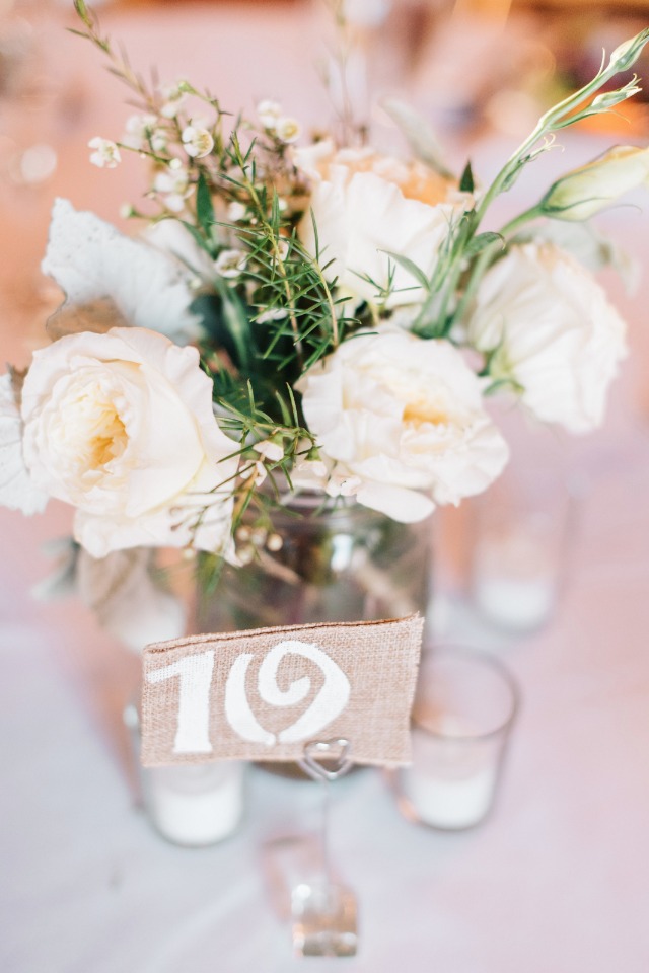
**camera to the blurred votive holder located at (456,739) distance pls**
468 millimeters

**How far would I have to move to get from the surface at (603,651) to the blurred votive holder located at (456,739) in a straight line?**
129 millimeters

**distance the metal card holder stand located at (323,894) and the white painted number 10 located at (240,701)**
86 millimeters

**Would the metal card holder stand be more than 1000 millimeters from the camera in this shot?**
no

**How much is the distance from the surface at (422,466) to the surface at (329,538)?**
72 millimeters

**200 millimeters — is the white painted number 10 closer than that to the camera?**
no

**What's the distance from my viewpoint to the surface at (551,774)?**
514 millimeters

